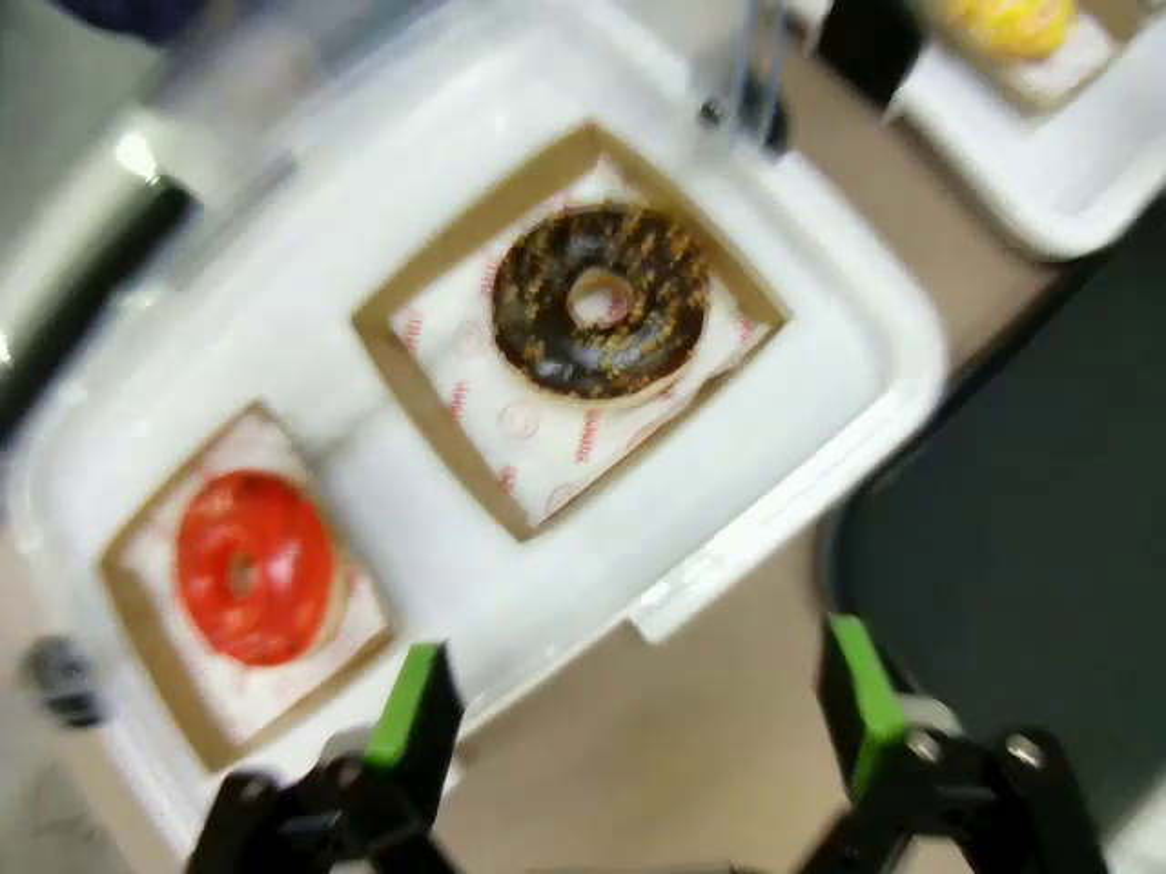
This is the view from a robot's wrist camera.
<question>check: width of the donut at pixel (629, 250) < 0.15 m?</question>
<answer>Yes</answer>
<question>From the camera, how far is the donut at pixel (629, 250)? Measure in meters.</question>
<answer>Approximately 0.265 m</answer>
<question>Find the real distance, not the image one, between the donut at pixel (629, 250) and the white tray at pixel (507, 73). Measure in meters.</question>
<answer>Approximately 0.148 m</answer>
